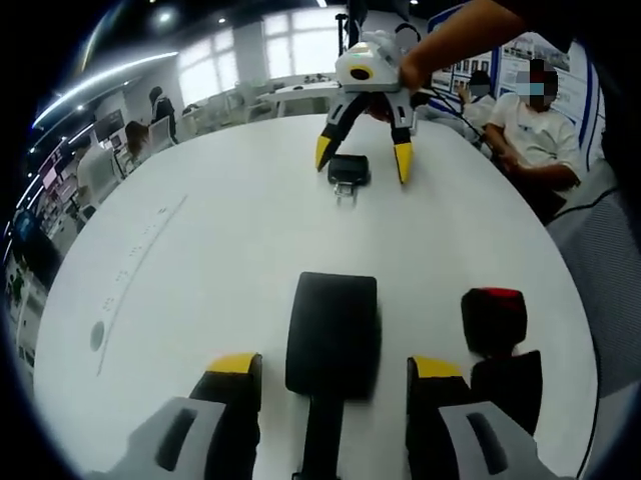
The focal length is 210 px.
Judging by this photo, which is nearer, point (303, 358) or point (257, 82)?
point (303, 358)

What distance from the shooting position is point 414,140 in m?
0.373

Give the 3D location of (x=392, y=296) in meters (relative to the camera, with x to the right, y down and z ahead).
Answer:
(0.047, 0.030, 0.154)

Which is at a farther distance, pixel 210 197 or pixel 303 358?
pixel 210 197

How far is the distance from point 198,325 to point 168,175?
1.408ft

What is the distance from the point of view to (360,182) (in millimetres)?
247

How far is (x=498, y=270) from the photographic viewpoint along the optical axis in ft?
0.528

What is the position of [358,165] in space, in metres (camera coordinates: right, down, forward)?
(0.033, -0.112, 0.239)

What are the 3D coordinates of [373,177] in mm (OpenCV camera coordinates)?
(57, -107, 265)

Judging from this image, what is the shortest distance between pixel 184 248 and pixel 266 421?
0.196 meters

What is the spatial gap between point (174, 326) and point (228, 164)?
1.007ft

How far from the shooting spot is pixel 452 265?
169 mm

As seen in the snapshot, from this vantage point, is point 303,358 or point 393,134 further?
point 393,134

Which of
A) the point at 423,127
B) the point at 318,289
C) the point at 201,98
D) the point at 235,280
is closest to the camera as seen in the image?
the point at 318,289

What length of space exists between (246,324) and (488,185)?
38.2 cm

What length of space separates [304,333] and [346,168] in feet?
0.651

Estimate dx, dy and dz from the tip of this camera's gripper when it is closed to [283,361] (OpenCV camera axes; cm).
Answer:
(-3.4, 1.1, 1.1)

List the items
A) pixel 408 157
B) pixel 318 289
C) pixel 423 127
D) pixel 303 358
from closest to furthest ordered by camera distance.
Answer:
pixel 303 358 < pixel 318 289 < pixel 408 157 < pixel 423 127

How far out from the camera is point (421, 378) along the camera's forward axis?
80 millimetres

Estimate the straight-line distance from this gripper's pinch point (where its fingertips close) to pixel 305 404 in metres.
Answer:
0.038

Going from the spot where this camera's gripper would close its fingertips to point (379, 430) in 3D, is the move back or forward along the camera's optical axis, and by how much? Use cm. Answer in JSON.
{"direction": "back", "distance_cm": 2.2}

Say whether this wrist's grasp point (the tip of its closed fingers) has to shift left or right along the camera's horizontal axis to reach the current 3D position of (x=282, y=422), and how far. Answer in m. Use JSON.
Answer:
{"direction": "left", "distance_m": 0.033}

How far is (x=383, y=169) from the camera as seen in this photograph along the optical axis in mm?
281

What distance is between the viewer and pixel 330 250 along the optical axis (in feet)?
0.612

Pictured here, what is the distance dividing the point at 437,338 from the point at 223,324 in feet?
0.523

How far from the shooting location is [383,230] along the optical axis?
20.0 centimetres

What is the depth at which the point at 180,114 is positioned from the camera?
2536 millimetres
